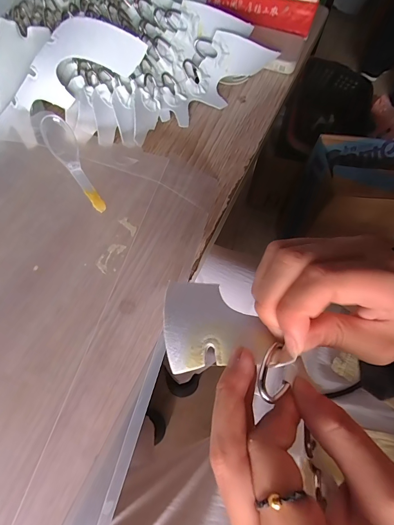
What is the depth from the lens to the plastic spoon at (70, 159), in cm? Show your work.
Edge pixels: (40, 121), (106, 208)
Real span across the view: about 9.2 cm
Span in the image = sqrt((106 - 40)^2 + (208 - 121)^2) = 109 px
Focal length: about 310 px
Depth = focal length * real span / span in the image = 310 * 9.2 / 109 = 26.2 cm
